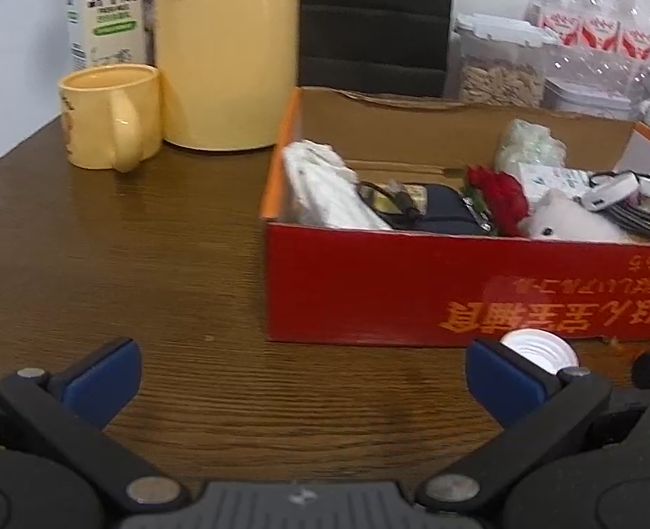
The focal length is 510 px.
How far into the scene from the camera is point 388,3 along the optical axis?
1.679ft

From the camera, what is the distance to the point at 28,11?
619 millimetres

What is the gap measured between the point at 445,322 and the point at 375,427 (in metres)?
0.065

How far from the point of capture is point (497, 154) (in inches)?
16.84

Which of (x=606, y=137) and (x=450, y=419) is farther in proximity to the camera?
(x=606, y=137)

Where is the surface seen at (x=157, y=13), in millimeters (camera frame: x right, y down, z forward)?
(-154, -229, 411)

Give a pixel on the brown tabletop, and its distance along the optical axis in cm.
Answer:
(35, 292), 27.8 cm

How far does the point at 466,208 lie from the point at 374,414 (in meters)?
0.162

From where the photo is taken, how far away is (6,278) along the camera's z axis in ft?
0.935

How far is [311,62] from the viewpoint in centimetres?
55.7

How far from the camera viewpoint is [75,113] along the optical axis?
0.393 metres

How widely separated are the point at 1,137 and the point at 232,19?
59.0 cm

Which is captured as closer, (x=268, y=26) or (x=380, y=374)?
(x=380, y=374)

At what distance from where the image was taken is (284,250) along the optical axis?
0.737 ft

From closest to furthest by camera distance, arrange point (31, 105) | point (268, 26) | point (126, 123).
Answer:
1. point (126, 123)
2. point (268, 26)
3. point (31, 105)

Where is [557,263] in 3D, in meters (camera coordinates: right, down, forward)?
(0.111, 0.001, 0.226)

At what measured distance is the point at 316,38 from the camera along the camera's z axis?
54.3cm

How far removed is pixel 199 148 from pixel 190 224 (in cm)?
13.4
